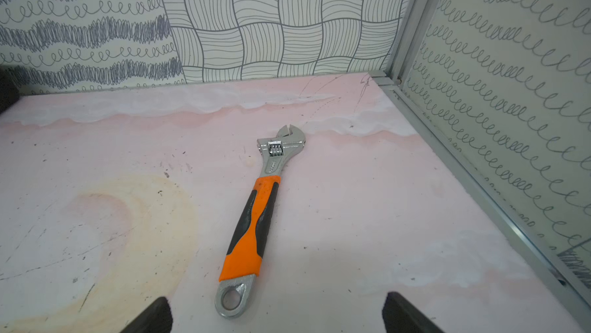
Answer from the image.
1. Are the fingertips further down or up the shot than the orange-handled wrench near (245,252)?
down
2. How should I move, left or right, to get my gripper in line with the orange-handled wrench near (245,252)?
left
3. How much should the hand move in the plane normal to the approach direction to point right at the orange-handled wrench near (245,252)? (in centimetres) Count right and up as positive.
(-2.3, -3.3)
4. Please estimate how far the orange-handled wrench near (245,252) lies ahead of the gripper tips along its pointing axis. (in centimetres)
6.6
